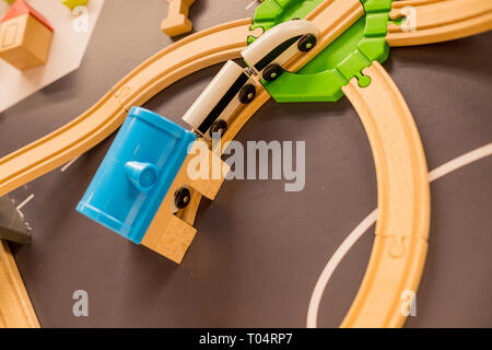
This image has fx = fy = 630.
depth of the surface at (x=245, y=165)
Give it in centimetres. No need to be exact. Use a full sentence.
From the lens, the surface at (x=245, y=165) is about 52 centimetres away.
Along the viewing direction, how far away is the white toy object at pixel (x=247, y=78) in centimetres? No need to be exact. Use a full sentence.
In camera coordinates, the white toy object at pixel (x=247, y=78) has a depth of 51 centimetres.
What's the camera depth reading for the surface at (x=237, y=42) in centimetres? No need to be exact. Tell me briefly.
The camera depth at the surface at (x=237, y=42) is 54 centimetres.
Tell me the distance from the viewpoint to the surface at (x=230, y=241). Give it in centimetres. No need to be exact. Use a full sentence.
Along the camera's viewing axis, the surface at (x=230, y=241) is 51 centimetres out.
